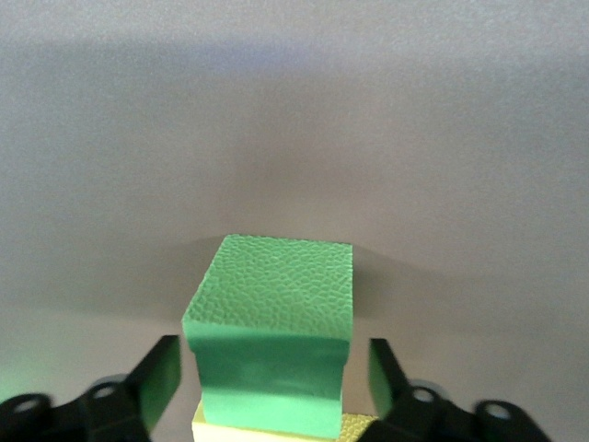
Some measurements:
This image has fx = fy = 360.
Robot, is the green block at [271, 341] under 2.8 centimetres from your finger tips?
Answer: Nope.
